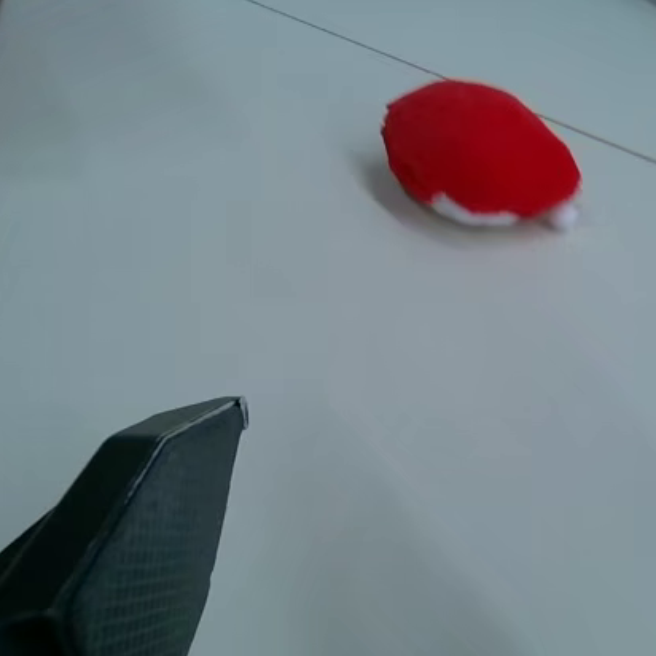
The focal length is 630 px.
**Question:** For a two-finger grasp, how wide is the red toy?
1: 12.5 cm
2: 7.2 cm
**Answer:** 2

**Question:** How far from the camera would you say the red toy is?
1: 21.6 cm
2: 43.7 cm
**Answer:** 1

